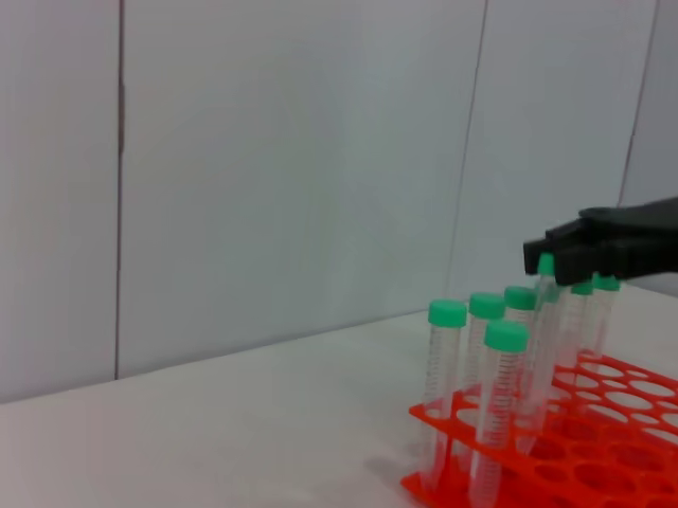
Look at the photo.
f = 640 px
**Question:** Which of the two, pixel column 388, row 367 or pixel column 610, row 202, is further from the camera?
Options: pixel column 388, row 367 | pixel column 610, row 202
**Answer:** pixel column 610, row 202

**Question:** How far is pixel column 79, row 413 from the pale wall at column 266, row 159?
Options: 17.3cm | 24.4cm
**Answer:** 24.4cm

**Question:** Looking at this photo, would you say pixel column 36, row 147 is nearer to the camera than the pale wall at column 266, row 159?
Options: No | Yes
**Answer:** Yes

**Question:** Can you tell how far pixel column 79, row 413 is from the camera?
Options: 21.4cm | 64.1cm | 30.8cm | 44.4cm
**Answer:** 44.4cm

**Question:** Which has more distance from the camera: pixel column 332, row 397 or pixel column 374, row 305?
Options: pixel column 332, row 397 | pixel column 374, row 305
**Answer:** pixel column 374, row 305

**Question:** Give an estimate of the distance between pixel column 610, row 202 and pixel column 388, row 367.
Options: 139.4cm | 55.4cm | 87.9cm
**Answer:** 55.4cm

